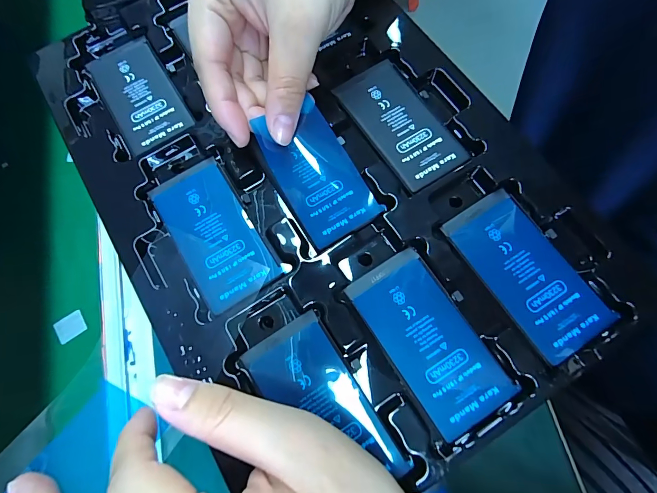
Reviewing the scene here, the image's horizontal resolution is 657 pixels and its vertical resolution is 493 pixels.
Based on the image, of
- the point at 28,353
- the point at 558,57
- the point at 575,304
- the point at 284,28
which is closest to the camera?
the point at 284,28

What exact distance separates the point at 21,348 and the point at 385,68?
1.226 feet

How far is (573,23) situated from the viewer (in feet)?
0.674

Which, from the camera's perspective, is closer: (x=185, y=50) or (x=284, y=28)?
(x=284, y=28)

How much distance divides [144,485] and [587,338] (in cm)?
20.1

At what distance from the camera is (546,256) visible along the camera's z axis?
0.640 feet

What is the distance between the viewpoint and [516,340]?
18.1cm

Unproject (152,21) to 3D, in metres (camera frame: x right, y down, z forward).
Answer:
(-0.117, -0.151, 0.228)

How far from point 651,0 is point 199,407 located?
0.889 ft

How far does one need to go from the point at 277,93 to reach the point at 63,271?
284mm

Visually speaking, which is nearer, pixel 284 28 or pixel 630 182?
pixel 284 28

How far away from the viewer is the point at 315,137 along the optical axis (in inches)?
7.99

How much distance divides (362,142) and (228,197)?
85 millimetres

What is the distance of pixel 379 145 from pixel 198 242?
119 millimetres

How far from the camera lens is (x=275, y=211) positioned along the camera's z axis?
0.675 feet

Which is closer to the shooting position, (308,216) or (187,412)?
(187,412)

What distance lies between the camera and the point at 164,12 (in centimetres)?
23.1

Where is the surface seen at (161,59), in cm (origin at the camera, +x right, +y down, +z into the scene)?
(-11.1, -12.4, 22.8)

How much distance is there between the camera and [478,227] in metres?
0.199

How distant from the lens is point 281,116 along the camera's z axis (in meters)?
0.183

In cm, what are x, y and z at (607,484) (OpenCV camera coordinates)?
(27.2, 23.2, 37.2)

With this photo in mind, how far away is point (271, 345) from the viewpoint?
7.23 inches

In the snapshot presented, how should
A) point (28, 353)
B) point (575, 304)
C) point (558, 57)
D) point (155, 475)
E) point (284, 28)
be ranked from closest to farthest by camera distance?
1. point (155, 475)
2. point (284, 28)
3. point (575, 304)
4. point (558, 57)
5. point (28, 353)
